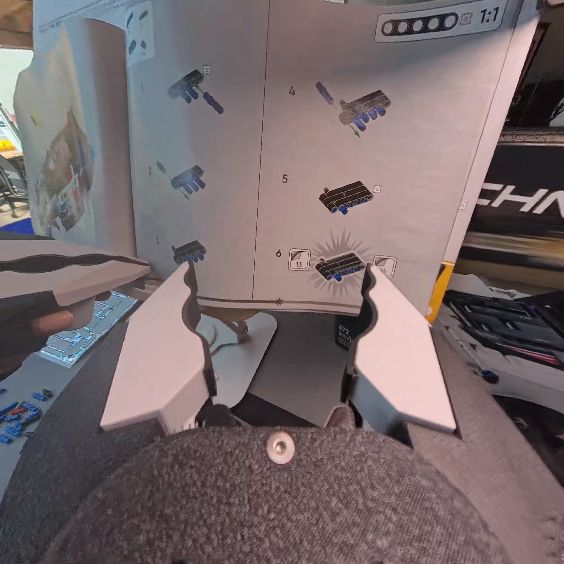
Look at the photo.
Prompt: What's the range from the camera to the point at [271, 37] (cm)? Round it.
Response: 14 centimeters

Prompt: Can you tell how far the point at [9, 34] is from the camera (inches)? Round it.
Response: 159 inches

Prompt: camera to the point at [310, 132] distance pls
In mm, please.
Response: 152 millimeters

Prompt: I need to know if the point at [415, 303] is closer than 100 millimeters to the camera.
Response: no

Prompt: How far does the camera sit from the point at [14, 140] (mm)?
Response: 2793 millimeters

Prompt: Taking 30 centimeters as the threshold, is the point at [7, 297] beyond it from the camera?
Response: no

